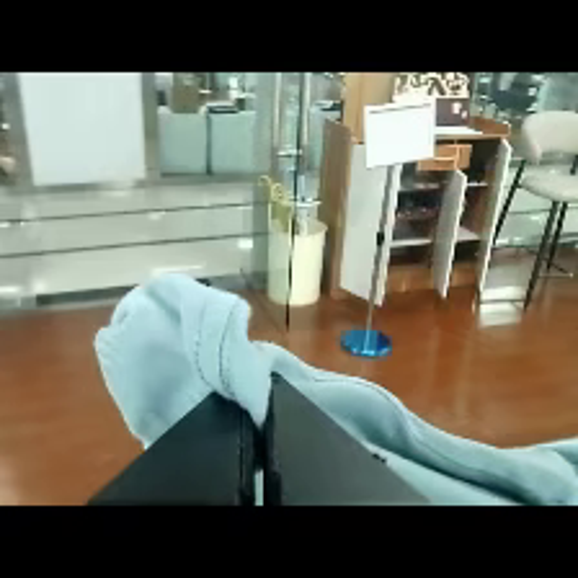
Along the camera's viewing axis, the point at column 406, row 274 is two hundred sixty-three centimetres out.
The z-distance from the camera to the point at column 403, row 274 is two hundred sixty-two centimetres.
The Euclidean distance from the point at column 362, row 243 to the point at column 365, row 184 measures twenty-four centimetres.
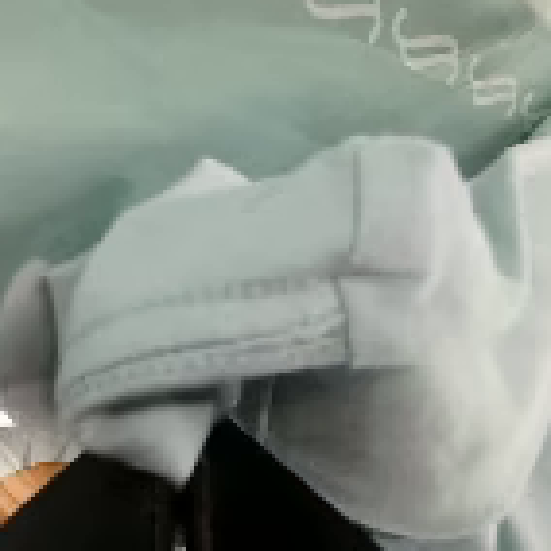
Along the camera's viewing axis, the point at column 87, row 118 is fourteen centimetres out.
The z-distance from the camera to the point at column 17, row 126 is thirteen centimetres.
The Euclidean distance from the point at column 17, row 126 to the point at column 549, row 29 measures fifteen centimetres.
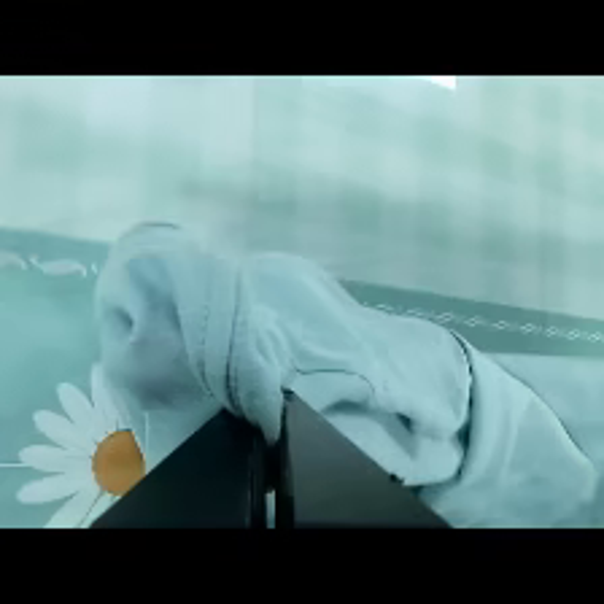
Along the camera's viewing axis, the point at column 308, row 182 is forty-eight centimetres out.
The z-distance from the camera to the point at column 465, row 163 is fifty-seven centimetres.
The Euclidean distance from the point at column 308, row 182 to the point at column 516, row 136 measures twenty-five centimetres.
